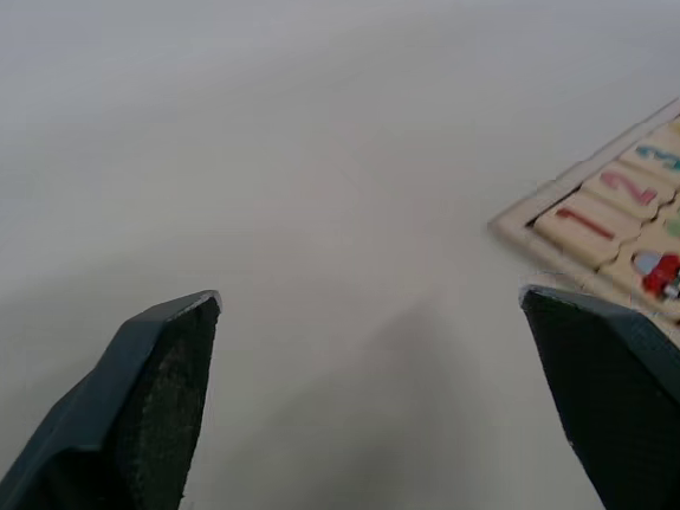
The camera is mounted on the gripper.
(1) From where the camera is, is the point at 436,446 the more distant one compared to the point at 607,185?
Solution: Nope.
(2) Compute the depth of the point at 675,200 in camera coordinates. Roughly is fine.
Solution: 19 cm.
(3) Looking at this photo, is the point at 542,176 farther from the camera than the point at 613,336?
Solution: Yep.
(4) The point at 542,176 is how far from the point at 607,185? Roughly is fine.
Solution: 3 cm.
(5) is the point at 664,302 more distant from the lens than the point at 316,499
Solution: Yep.
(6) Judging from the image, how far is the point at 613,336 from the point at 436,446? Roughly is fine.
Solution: 5 cm.
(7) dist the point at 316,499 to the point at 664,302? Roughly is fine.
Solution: 13 cm.
